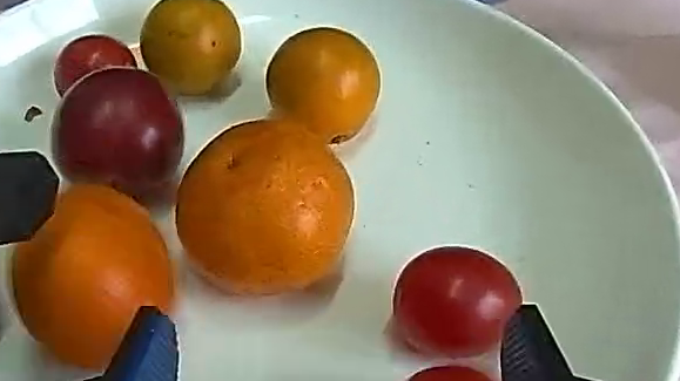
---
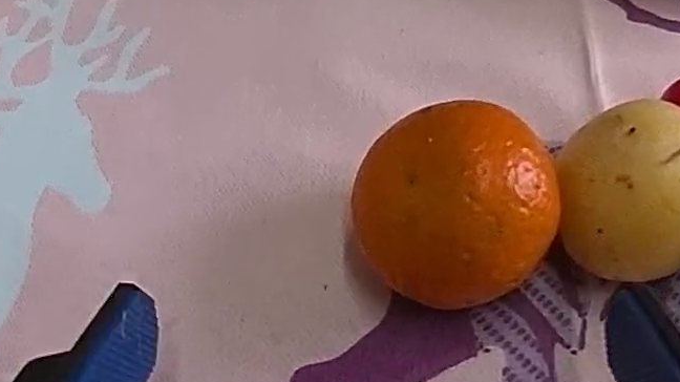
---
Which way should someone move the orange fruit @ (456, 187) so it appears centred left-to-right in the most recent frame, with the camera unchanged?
left

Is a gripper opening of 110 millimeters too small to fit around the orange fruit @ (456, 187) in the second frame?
no

